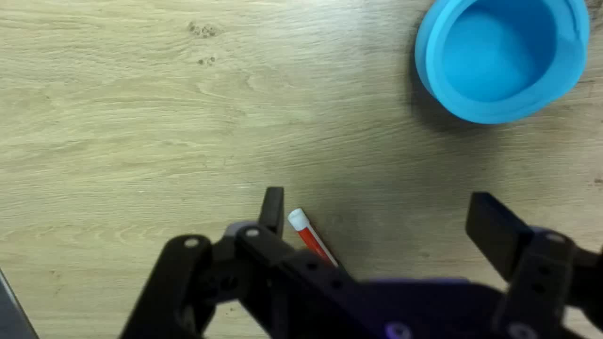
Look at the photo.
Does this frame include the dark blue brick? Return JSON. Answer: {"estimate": false}
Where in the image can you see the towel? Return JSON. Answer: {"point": null}
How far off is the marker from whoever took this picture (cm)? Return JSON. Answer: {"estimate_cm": 37.4}
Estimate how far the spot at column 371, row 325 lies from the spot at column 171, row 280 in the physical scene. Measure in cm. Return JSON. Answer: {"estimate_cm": 5.3}
